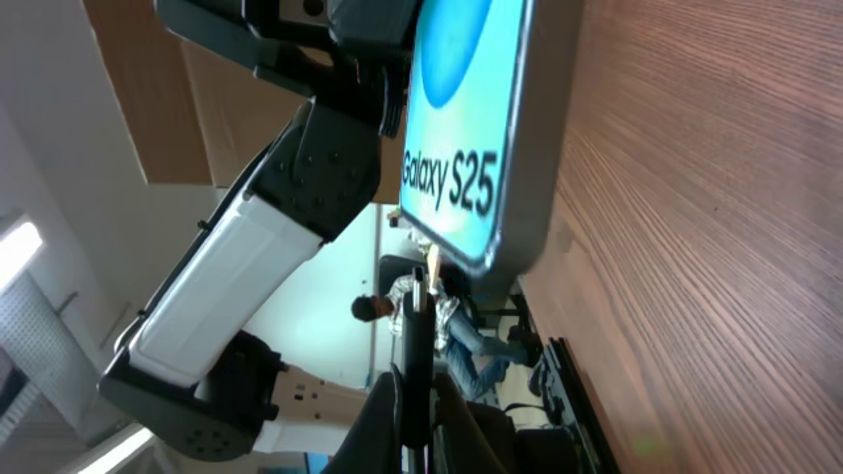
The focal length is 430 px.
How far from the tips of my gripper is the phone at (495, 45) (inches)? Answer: 2.8 in.
